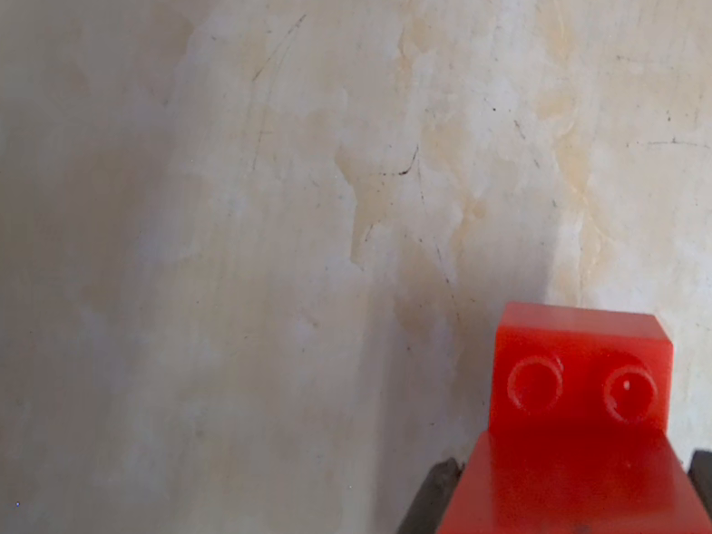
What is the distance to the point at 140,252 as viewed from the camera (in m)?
0.190

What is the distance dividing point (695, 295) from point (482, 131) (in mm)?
71

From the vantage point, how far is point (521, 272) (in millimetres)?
161

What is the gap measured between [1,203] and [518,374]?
0.152 meters

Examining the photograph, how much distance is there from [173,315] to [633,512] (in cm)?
14.1

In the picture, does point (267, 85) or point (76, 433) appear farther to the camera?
point (76, 433)

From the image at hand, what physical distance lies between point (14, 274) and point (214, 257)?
5.2 centimetres

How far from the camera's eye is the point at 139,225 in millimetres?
189

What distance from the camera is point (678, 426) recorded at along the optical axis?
15.5 cm

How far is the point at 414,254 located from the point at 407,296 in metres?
0.011

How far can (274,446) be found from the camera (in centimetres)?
18.7

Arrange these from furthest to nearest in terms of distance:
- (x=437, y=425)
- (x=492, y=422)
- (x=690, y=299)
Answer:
(x=437, y=425)
(x=690, y=299)
(x=492, y=422)

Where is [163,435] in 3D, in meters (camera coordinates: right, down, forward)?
(-0.045, 0.039, 0.195)

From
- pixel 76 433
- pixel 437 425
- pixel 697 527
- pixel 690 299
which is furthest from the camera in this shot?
pixel 76 433

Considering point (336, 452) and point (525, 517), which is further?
point (336, 452)

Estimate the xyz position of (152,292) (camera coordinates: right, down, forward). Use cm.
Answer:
(-4.9, 0.4, 19.1)

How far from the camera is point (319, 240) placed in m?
0.176

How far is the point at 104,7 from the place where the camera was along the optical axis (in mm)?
183

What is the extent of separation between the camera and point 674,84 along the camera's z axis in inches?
5.58

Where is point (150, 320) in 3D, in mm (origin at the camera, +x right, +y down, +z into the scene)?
(-49, 11, 192)

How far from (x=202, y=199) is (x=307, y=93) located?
1.49 inches

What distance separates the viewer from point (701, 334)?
5.88 inches
